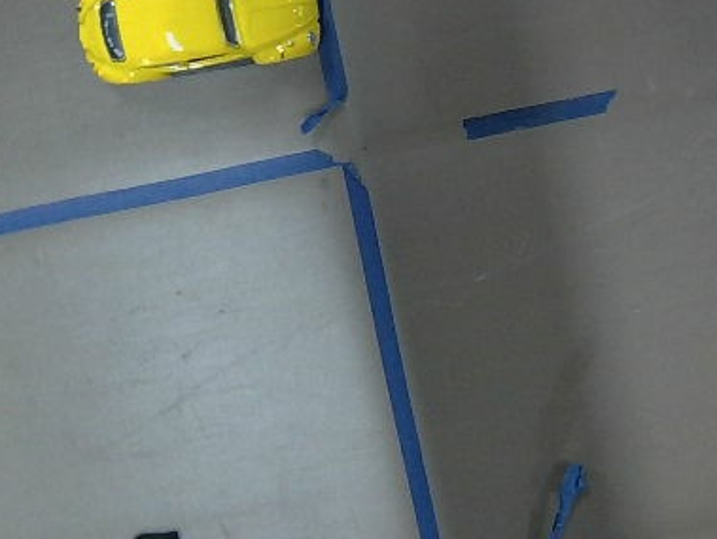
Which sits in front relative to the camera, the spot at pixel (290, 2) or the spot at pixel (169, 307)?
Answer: The spot at pixel (290, 2).
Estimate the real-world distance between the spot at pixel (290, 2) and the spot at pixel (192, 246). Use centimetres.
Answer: About 13.1 centimeters.
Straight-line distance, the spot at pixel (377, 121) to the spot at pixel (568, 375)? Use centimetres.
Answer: About 16.6 centimeters.
